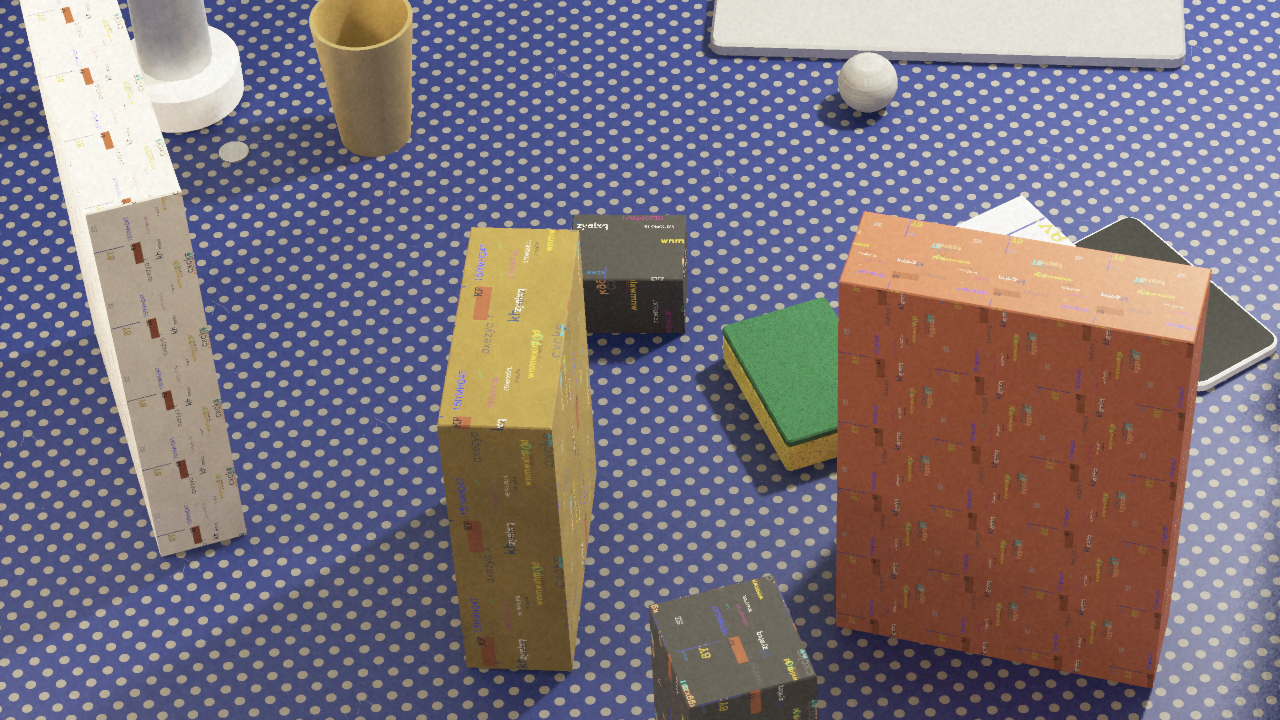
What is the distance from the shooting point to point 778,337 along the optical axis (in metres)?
2.01

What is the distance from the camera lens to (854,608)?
1860mm

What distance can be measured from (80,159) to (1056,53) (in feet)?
2.50

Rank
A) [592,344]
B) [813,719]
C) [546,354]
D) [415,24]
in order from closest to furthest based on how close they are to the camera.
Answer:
1. [813,719]
2. [546,354]
3. [592,344]
4. [415,24]

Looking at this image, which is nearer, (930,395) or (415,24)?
(930,395)

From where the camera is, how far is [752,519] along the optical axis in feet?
6.36

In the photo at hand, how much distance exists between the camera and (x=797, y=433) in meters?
1.95

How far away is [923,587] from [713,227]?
1.268 feet

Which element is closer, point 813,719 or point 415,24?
point 813,719

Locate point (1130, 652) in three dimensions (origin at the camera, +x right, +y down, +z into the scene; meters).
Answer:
(0.282, 0.168, 1.817)

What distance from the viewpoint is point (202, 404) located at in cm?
185.9

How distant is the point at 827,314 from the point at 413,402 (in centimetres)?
27.0

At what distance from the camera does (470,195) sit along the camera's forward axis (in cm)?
215.7

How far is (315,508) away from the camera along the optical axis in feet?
6.43

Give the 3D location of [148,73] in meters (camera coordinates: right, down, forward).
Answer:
(-0.342, -0.199, 2.203)

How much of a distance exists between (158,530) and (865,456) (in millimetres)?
448

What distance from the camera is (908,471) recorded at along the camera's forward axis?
1763 millimetres
